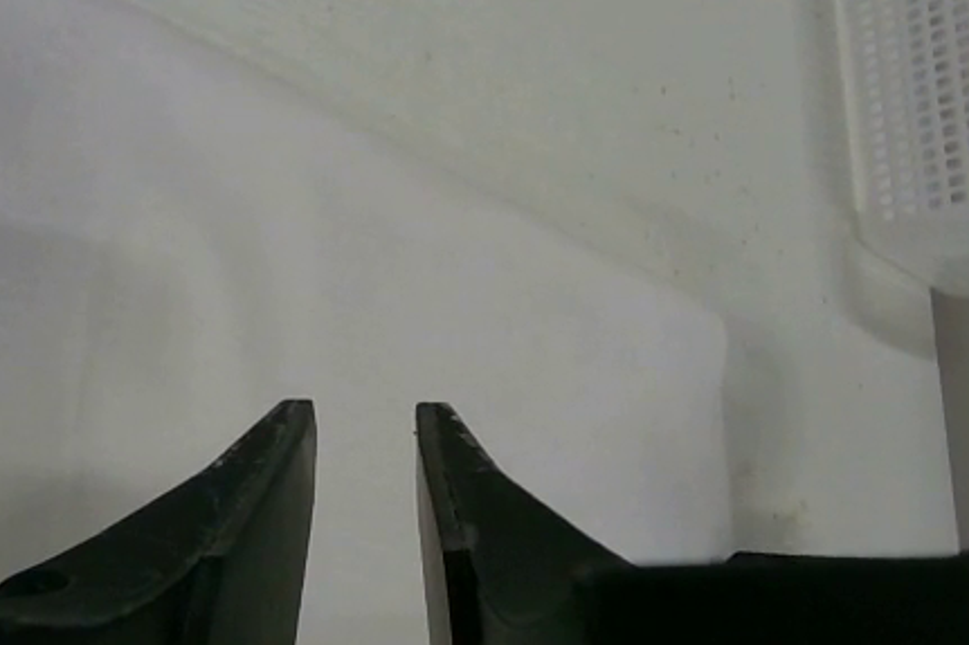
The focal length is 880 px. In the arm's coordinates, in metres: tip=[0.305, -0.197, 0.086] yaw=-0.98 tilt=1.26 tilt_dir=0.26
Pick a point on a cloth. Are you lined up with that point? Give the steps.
Cloth: pixel (16, 243)
Going straight down, the gripper lands at: (142, 453)
Offset right in the image ≈ -0.033 m
Offset up in the image ≈ 0.042 m
Image right, in the arm's axes = (cos(yaw), sin(yaw)) = (cos(-0.98), sin(-0.98)) = (0.557, -0.830)
Image up, in the arm's axes = (-sin(yaw), cos(yaw)) = (0.830, 0.557)
Move = offset right × image right + offset up × image up = -0.033 × (0.557, -0.830) + 0.042 × (0.830, 0.557) = (0.016, 0.051) m
Goal = tip + move = (0.305, -0.197) + (0.016, 0.051) = (0.321, -0.146) m
Length of the move = √(0.016² + 0.051²) = 0.053 m
Lined up (within 0.02 m)? 0.053 ≥ 0.02, so no
